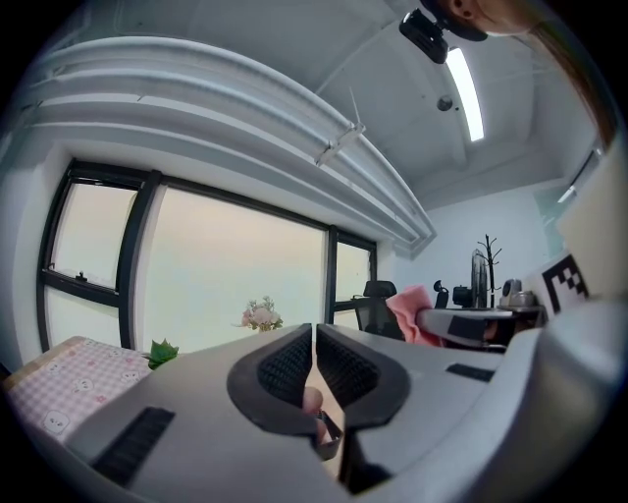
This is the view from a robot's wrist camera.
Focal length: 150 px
checking depth order, pixel (282, 237) or pixel (191, 230) nearer the camera? Tell me briefly.
Answer:
Pixel (191, 230).
distance camera pixel (304, 186)
Report lengths in m. Tell me briefly.
Answer:
1.155 m.
Need to know how much deeper pixel (314, 284) is than pixel (223, 287). Report lengths in m. Tell me briefly.
Answer:
Looks like 0.483 m.
Give me the depth of pixel (191, 249). Report lengths in m. Tell me briefly.
Answer:
Looks like 0.908 m.
How far does the camera sit from pixel (314, 153), in m? Tell me briefly.
Answer:
Roughly 0.917 m.
